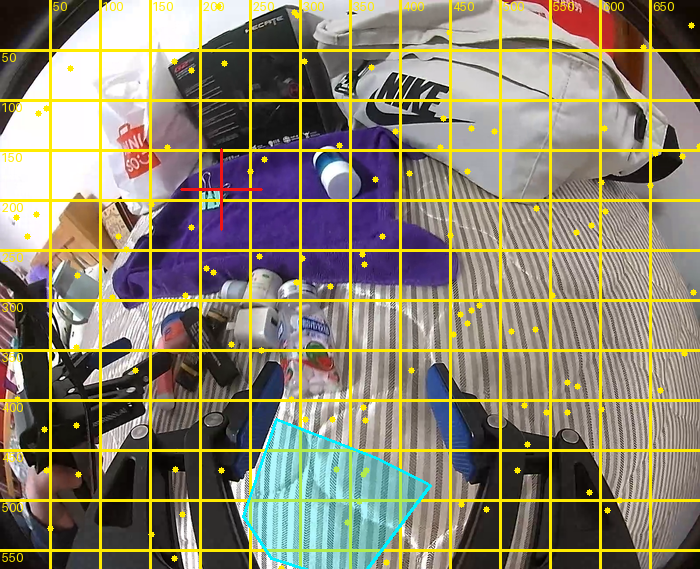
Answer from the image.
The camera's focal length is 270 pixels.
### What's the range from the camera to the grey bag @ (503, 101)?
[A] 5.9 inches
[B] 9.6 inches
A

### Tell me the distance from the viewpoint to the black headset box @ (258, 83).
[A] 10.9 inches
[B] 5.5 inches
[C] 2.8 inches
A

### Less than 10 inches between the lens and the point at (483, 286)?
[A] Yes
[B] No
A

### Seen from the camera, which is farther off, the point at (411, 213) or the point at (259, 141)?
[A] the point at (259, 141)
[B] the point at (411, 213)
A

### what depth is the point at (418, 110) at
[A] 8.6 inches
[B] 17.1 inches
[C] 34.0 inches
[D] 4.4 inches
A

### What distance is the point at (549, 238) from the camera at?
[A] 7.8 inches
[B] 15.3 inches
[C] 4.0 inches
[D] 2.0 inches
A

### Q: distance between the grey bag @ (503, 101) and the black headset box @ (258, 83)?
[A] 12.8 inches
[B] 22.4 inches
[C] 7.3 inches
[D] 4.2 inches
A

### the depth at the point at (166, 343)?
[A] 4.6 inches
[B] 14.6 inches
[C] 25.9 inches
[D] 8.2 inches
D

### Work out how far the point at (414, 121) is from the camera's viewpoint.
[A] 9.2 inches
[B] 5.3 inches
A

